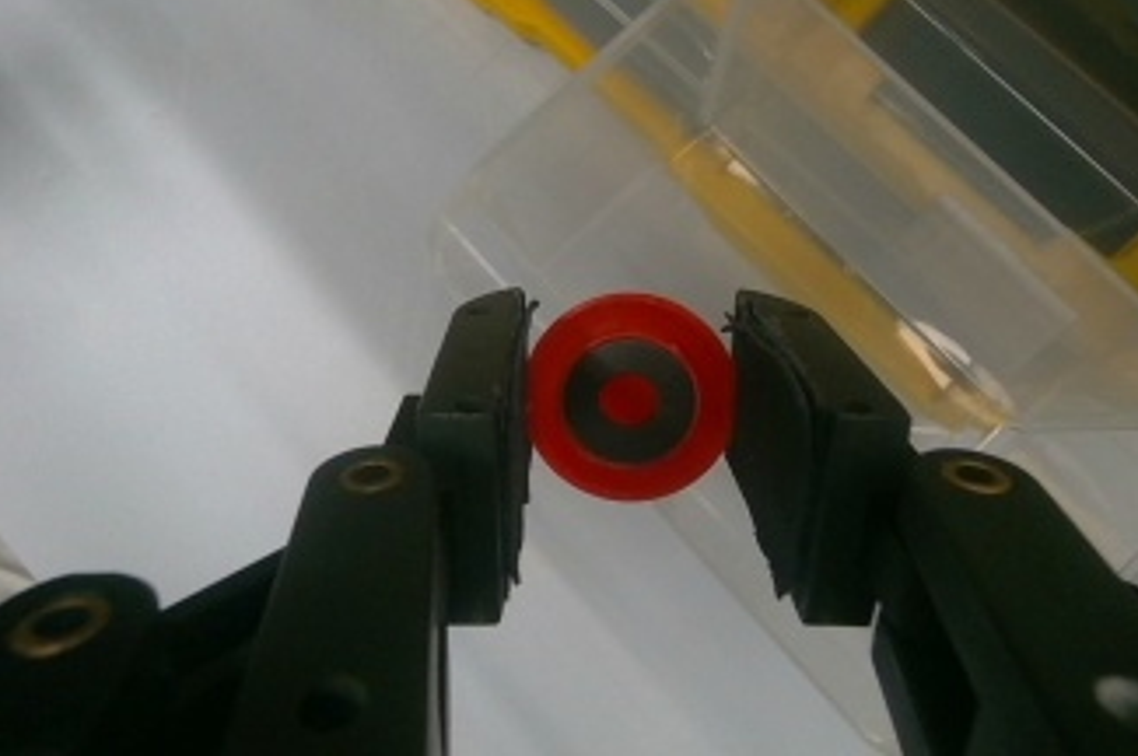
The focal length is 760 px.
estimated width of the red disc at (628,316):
2.4 cm
